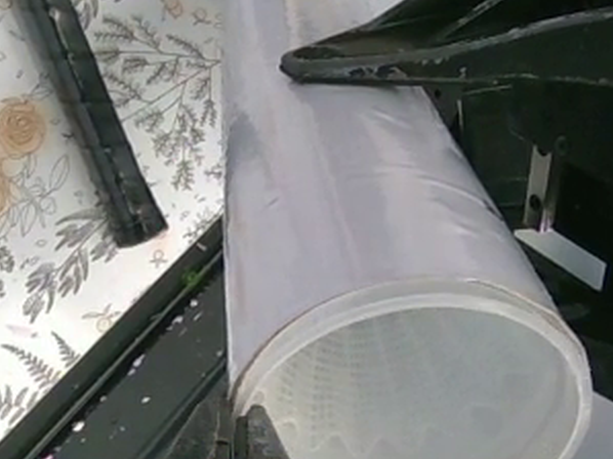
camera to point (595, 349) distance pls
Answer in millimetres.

The depth of point (595, 349) is 227 mm.

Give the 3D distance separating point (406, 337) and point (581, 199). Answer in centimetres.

The distance from point (406, 337) to point (581, 199) is 11.6 cm.

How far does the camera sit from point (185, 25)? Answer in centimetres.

The range from the camera to point (185, 25) is 47.7 cm.

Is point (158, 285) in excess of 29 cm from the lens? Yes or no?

Yes.

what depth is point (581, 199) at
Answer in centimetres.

The distance between the lens and point (581, 199) is 25.7 cm.

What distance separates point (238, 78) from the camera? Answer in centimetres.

Point (238, 78) appears at a camera distance of 24.7 cm.

